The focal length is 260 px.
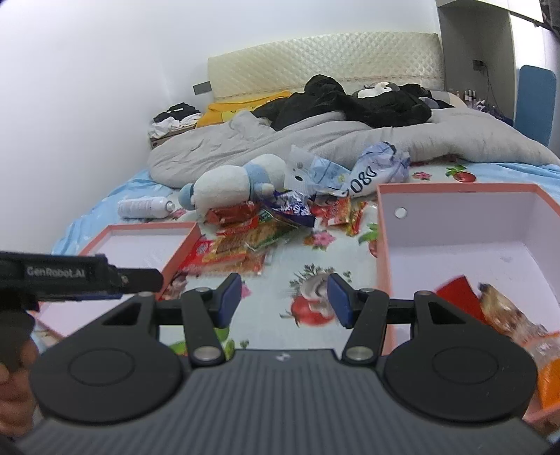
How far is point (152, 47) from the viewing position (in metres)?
1.662

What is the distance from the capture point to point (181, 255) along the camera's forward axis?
467mm

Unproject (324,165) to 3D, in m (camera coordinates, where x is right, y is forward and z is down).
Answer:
(0.099, 0.623, -0.125)

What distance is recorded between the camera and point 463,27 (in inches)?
47.87

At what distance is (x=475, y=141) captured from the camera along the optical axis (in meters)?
0.594

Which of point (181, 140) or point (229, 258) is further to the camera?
point (181, 140)

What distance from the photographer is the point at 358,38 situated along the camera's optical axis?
1.507 meters

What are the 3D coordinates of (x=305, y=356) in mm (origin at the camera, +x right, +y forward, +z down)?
(5, 55, 33)

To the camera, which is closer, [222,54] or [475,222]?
[475,222]

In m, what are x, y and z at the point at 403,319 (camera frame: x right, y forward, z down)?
(0.044, 0.084, 0.038)

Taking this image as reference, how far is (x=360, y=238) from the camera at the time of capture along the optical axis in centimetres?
45.2

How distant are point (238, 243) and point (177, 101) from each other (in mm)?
2100

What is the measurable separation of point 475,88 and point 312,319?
218.5 cm

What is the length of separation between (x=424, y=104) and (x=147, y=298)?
1.045m

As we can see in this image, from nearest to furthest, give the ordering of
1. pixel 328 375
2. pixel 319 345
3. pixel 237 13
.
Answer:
pixel 328 375 < pixel 319 345 < pixel 237 13

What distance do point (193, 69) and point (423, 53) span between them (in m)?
1.873

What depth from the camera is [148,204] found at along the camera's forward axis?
63.9cm

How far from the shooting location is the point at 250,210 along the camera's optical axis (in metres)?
0.564

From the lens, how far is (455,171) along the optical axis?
1.961ft

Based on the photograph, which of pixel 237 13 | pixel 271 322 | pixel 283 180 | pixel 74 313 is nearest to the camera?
pixel 271 322

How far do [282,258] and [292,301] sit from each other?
10.0 centimetres

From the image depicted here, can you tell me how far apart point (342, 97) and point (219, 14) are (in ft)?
5.250

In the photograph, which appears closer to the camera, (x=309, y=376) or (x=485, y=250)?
(x=309, y=376)
